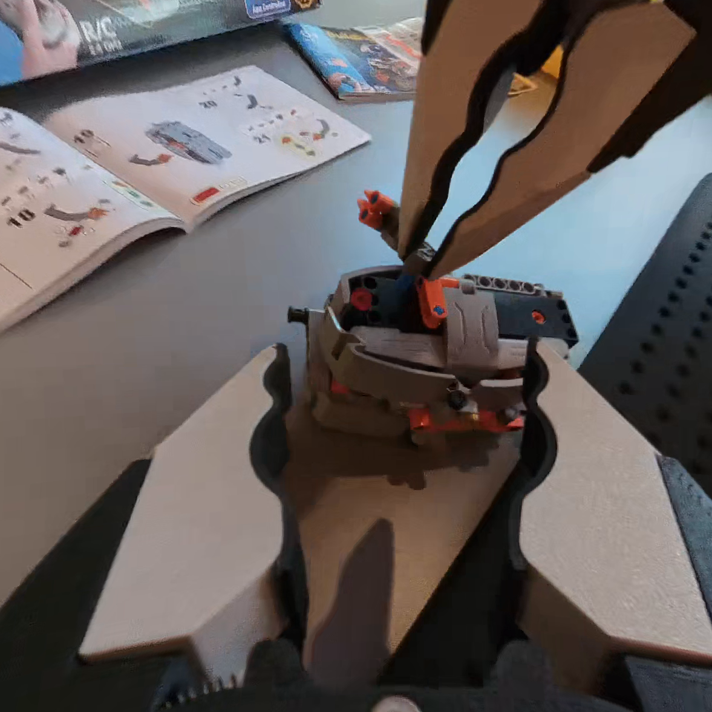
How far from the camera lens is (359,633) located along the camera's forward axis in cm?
17.9

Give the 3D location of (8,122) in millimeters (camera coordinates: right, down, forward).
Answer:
(-188, -126, 303)

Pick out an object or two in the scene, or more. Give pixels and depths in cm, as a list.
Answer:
- grey table (81, 435): 21.4 cm
- open instruction booklet (93, 184): 28.5 cm

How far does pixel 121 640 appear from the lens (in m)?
0.063

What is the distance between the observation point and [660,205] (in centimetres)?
43.0

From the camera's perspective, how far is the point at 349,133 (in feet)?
1.316

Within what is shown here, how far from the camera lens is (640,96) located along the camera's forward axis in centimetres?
13.3

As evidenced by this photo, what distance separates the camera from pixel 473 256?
0.172 m

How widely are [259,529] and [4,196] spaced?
270 millimetres

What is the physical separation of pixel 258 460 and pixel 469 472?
0.158 meters

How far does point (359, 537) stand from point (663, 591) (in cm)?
15.4

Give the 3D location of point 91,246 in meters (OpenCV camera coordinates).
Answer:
(-0.126, -0.052, 0.259)

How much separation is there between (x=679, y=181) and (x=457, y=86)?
442mm

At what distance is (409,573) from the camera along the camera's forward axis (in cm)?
19.5

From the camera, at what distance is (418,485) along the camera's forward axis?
221mm
